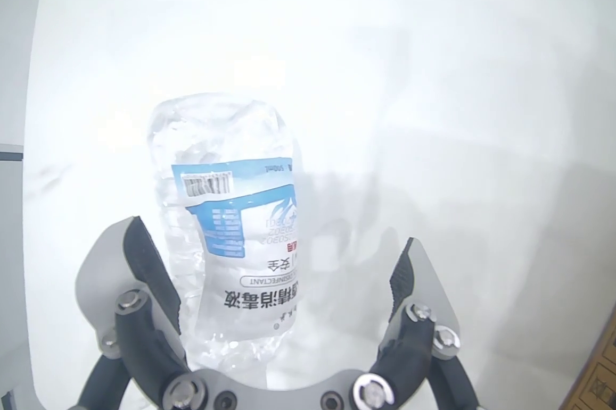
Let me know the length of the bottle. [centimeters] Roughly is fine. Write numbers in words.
Fourteen centimetres.

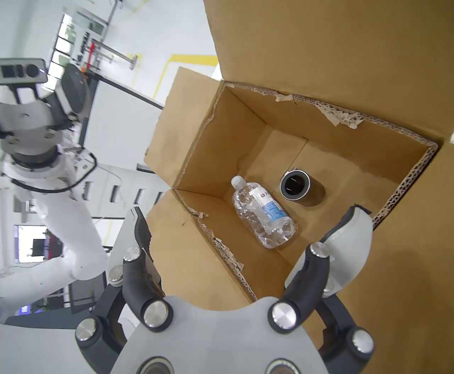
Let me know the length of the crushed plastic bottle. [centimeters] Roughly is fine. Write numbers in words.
Eighteen centimetres.

